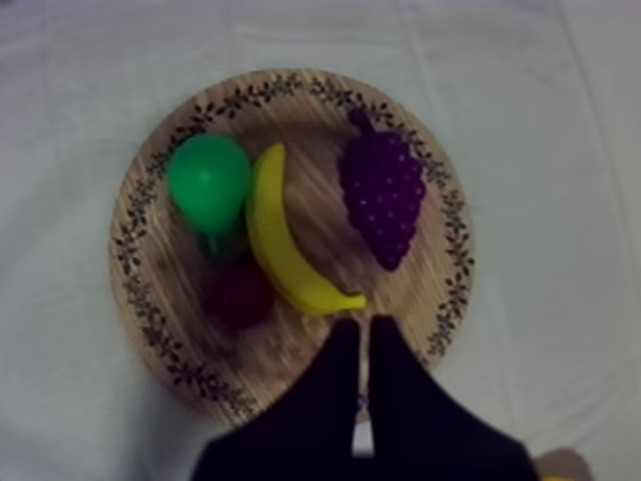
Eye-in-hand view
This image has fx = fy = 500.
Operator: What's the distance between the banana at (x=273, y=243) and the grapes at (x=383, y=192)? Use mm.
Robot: 91 mm
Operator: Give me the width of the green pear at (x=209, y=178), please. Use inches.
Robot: 2.4 in
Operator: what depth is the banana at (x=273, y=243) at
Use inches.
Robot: 14.3 in
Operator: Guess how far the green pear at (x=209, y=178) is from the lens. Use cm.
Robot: 32.9 cm
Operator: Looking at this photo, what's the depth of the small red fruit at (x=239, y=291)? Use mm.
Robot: 346 mm
